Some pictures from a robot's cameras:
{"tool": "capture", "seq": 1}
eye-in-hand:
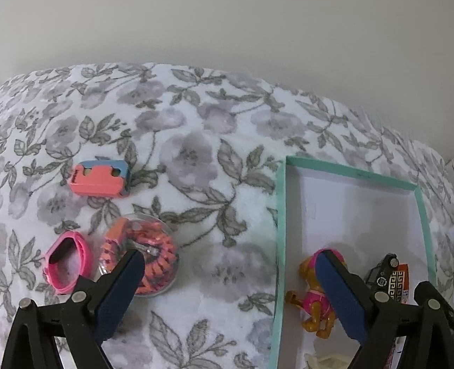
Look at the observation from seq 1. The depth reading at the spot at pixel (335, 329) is 6.3 inches.
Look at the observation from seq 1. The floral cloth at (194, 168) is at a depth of 9.3 inches.
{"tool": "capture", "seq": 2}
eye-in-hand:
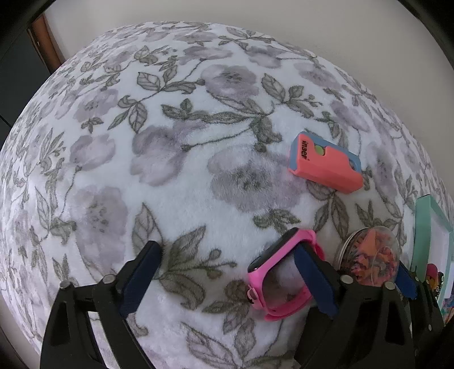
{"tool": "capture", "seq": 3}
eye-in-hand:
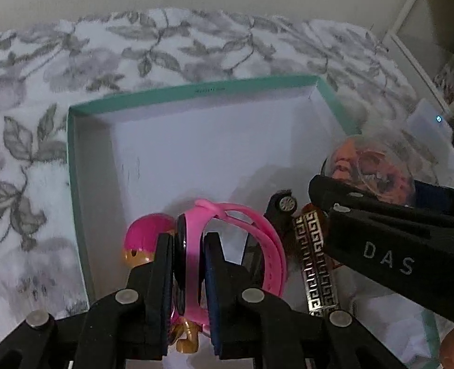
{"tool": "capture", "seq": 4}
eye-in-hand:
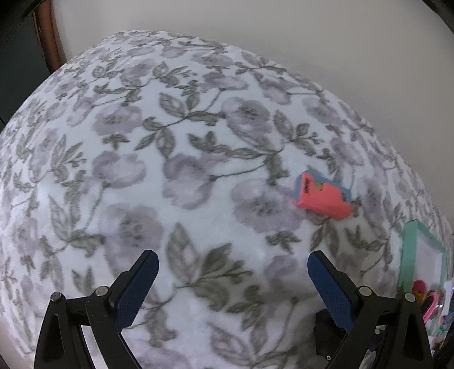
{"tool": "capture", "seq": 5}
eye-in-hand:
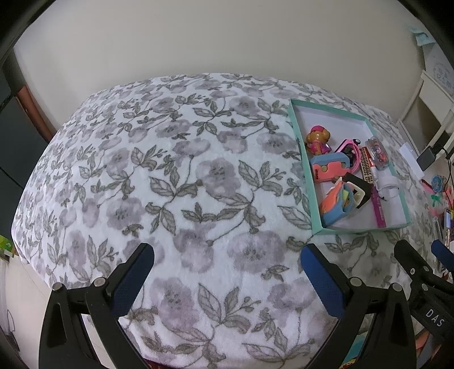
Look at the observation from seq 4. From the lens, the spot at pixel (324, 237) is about 6.9 inches away.
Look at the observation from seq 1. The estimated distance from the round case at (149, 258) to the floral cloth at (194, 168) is 4.5 inches.
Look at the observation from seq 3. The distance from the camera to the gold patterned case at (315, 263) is 7.0 inches.
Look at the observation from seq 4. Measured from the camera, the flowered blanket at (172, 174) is 7.0 inches away.
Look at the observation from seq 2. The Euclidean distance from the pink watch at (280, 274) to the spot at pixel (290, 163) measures 3.5 inches.
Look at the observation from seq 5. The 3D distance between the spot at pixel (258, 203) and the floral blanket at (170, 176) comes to 5.9 inches.
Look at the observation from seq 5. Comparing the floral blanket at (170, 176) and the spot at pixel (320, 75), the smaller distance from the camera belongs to the floral blanket at (170, 176).
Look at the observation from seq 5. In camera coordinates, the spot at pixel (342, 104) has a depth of 15.2 inches.
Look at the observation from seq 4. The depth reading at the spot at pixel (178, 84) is 9.3 inches.
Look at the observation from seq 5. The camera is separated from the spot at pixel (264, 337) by 6.3 inches.
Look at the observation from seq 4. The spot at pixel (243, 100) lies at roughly 9.4 inches from the camera.
